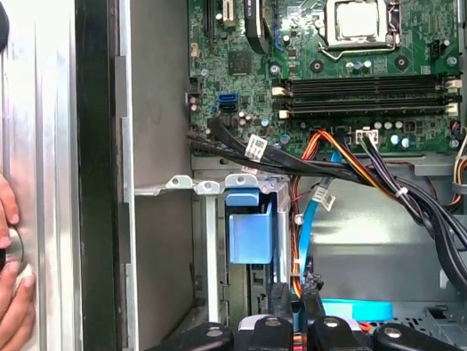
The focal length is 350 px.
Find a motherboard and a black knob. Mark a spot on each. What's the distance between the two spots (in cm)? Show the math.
Motherboard: pixel (332, 36), depth ≈ 31.5 cm
Black knob: pixel (0, 30), depth ≈ 36.8 cm
Gap across the image ≈ 34.3 cm
Depth gap = 36.8 - 31.5 = 5.3 cm
Straight-line distance = √(gap across the image² + depth gap²) = √(34.3² + 5.3²) = 34.7 cm
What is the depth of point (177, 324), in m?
0.29
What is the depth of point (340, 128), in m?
0.29
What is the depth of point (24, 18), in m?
0.37
